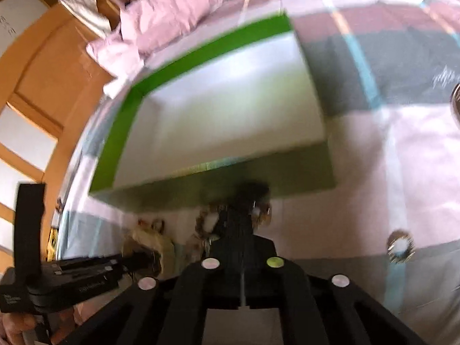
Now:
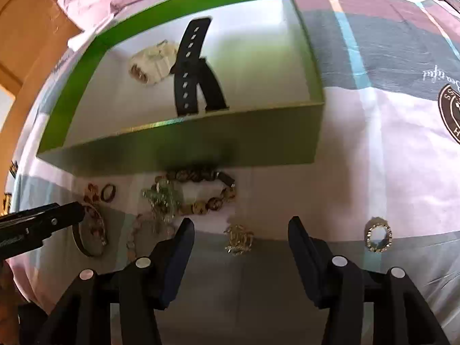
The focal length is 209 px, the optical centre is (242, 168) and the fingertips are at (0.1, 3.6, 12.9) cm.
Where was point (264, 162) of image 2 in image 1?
[293, 191]
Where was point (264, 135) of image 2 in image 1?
[287, 167]
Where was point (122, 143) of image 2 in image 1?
[168, 185]
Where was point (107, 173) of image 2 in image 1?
[155, 209]
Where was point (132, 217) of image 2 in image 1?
[182, 247]
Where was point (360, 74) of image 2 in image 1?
[373, 94]
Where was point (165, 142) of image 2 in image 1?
[205, 182]
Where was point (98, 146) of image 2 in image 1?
[146, 188]
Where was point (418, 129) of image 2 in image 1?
[433, 138]
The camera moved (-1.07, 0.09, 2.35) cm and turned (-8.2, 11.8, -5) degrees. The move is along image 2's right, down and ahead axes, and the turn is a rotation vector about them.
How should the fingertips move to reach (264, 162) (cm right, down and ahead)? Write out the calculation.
In image 1: (293, 191)
Lens distortion: too large to triangulate
Depth by eye ≈ 15.5 cm
Right of the camera = (x - centre x) · depth / focal length = (264 - 242) · 15.5 / 209 = 1.6 cm
Down from the camera = (y - centre y) · depth / focal length = (162 - 168) · 15.5 / 209 = -0.4 cm
Offset = (right, down, depth) - fingertips = (1.6, -0.4, 15.5) - (0.1, 3.6, 12.9) = (1.5, -4.0, 2.6) cm
Is that point where the fingertips would close? no
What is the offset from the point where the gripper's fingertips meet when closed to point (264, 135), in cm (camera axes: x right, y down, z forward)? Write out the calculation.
In image 1: (287, 167)
Lens distortion: small
Corrected for the turn = (287, 167) rotated by (8.2, -11.8, 5) degrees = (245, 139)
Parallax in x = 245 - 264 = -19 px
Pixels from centre = 245 - 242 = 3 px
Depth = (focal length · move right - pixels from centre · move ahead) / parallax = (209 · (-1.07) - 3 · 2.35) / (-19) = (-223.63 - 7.05) / (-19) = -230.68 / (-19) = 12.1 cm
Right of the camera = (x - centre x) · depth / focal length = (264 - 242) · 12.1 / 209 = 1.3 cm
Down from the camera = (y - centre y) · depth / focal length = (135 - 168) · 12.1 / 209 = -1.9 cm
Offset = (right, down, depth) - fingertips = (1.3, -1.9, 12.1) - (0.1, 3.6, 12.9) = (1.2, -5.5, -0.8) cm
Is that point where the fingertips would close? no
